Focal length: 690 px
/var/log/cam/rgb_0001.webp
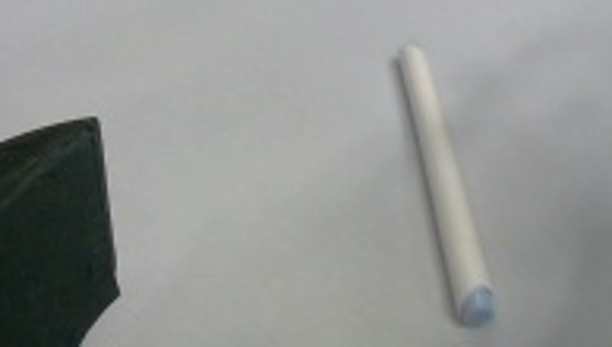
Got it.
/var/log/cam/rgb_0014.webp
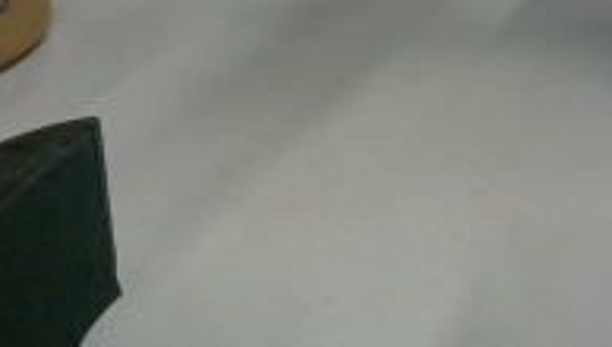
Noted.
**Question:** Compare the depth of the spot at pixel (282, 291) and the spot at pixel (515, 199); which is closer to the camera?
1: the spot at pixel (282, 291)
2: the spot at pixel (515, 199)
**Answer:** 1: the spot at pixel (282, 291)

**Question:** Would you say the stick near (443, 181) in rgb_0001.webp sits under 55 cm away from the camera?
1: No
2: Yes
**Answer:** 2: Yes

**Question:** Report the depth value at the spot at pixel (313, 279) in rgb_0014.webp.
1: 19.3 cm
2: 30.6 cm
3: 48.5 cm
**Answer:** 1: 19.3 cm

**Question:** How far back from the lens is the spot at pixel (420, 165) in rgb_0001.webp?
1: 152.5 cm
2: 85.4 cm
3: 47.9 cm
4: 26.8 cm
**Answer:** 4: 26.8 cm

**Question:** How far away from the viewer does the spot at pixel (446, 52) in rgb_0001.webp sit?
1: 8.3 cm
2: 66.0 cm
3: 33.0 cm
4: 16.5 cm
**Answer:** 3: 33.0 cm

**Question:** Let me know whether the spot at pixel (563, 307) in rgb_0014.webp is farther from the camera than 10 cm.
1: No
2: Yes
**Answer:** 2: Yes

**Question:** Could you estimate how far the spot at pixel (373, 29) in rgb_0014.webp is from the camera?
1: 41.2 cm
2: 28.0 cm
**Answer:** 2: 28.0 cm

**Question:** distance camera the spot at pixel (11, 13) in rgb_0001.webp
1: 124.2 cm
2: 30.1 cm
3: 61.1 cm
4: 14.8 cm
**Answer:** 2: 30.1 cm

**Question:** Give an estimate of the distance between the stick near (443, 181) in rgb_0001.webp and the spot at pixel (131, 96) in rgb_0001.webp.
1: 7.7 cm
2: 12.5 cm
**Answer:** 2: 12.5 cm

